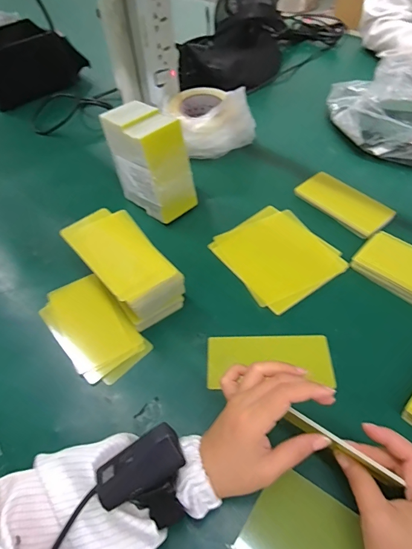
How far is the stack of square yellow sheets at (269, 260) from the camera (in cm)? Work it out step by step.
Edges: (246, 220), (312, 293)
Actual size ≈ 14.3 cm
Size in pixels = sqrt((312 - 246)^2 + (293 - 220)^2) = 98 px
Focal length ≈ 370 px
Distance from the camera = focal length * actual size / size in pixels = 370 * 14.3 / 98 = 54.0 cm
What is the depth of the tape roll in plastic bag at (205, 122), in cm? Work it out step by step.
Edges: (165, 111), (251, 111)
Actual size ≈ 16.0 cm
Size in pixels = 251 - 165 = 86 px
Distance from the camera = focal length * actual size / size in pixels = 370 * 16.0 / 86 = 68.8 cm
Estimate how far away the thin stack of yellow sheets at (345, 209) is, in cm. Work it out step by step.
Edges: (304, 181), (383, 227)
Actual size ≈ 14.7 cm
Size in pixels = sqrt((383 - 304)^2 + (227 - 181)^2) = 91 px
Distance from the camera = focal length * actual size / size in pixels = 370 * 14.7 / 91 = 59.8 cm
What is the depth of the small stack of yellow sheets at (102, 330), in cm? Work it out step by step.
Edges: (57, 289), (125, 373)
Actual size ≈ 13.9 cm
Size in pixels = sqrt((125 - 57)^2 + (373 - 289)^2) = 108 px
Distance from the camera = focal length * actual size / size in pixels = 370 * 13.9 / 108 = 47.6 cm
